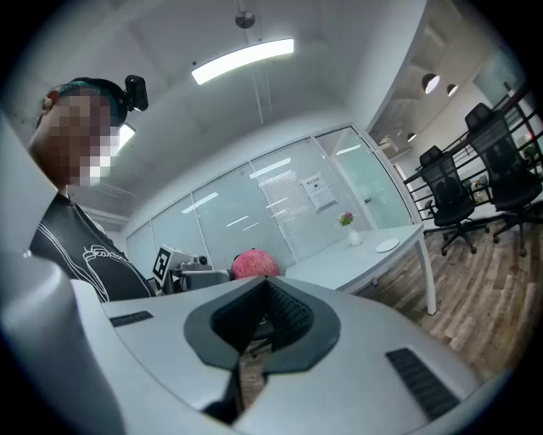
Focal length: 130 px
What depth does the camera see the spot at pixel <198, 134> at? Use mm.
Looks like 2191 millimeters.
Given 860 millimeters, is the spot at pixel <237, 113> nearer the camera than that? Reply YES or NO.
NO
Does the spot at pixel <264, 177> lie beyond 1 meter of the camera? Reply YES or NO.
YES
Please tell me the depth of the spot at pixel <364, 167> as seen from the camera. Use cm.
207.9 centimeters from the camera.
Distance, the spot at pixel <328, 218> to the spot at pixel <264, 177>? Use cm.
About 108.3 centimeters apart.
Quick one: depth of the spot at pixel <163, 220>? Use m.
1.931 meters.
